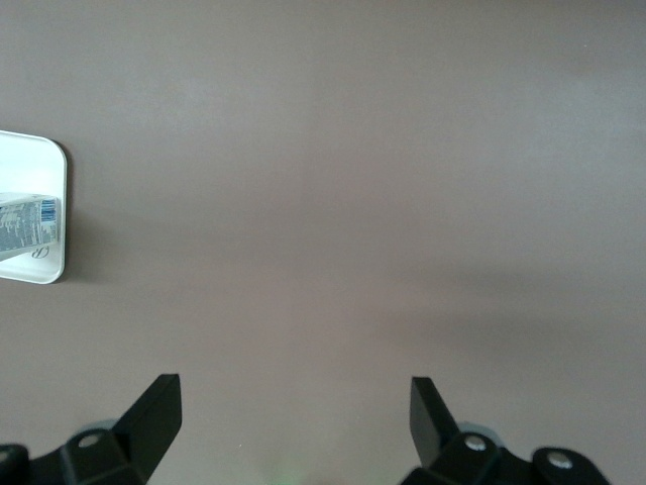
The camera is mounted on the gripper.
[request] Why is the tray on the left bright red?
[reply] It isn't red; it's white.
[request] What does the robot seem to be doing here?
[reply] It seems to be moving a printed box into or out of a white tray, though the gripper isn't holding anything yet.
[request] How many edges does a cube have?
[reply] A cube has 12 edges.
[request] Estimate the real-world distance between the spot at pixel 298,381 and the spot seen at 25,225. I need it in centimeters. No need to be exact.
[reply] Around 45 centimeters.
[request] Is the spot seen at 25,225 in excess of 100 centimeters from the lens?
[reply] no
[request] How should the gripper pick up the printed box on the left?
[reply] Grip it gently by its opposite sides so that it doesn't get crushed.
